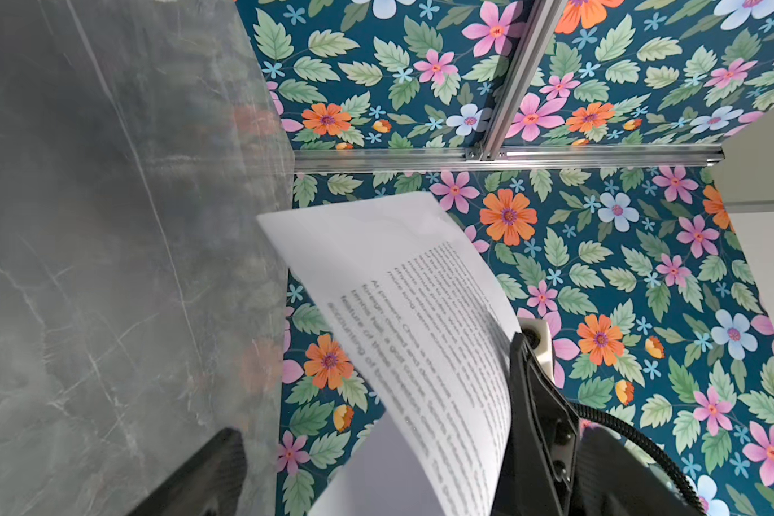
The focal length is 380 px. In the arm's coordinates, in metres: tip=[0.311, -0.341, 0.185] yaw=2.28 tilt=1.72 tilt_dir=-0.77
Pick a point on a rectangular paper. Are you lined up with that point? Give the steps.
Rectangular paper: pixel (442, 360)
Going straight down, the gripper lands: left of the picture
Gap right in the picture ≈ -0.046 m (measured parallel to the ground, though from here the point appears right of the landing spot)
Gap up in the picture ≈ 0.013 m
Picture right, in the arm's axes = (cos(yaw), sin(yaw)) = (cos(2.28), sin(2.28)) = (-0.651, 0.759)
Picture up, in the arm's axes = (-sin(yaw), cos(yaw)) = (-0.759, -0.651)
Move = gap right × picture right + gap up × picture up = -0.046 × (-0.651, 0.759) + 0.013 × (-0.759, -0.651) = (0.020, -0.043) m
Goal = tip + move = (0.311, -0.341) + (0.020, -0.043) = (0.331, -0.384) m
Length of the move = √(0.020² + (-0.043)²) = 0.047 m
Lined up (within 0.02 m)? 0.047 ≥ 0.02, so no
